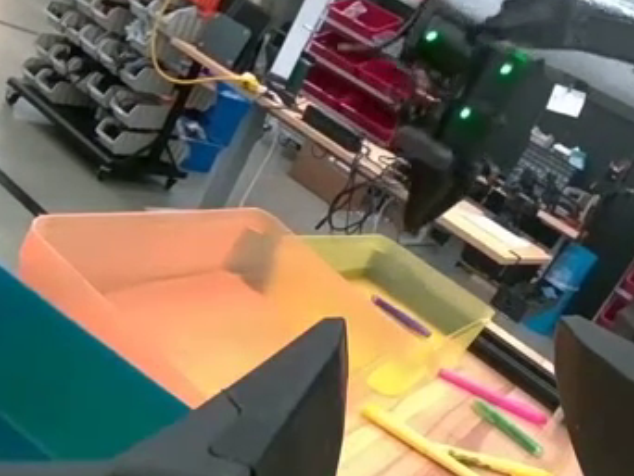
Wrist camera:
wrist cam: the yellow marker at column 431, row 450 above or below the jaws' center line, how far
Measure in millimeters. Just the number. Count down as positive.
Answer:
274
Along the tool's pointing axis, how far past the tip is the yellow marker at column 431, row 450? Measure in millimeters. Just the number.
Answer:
310
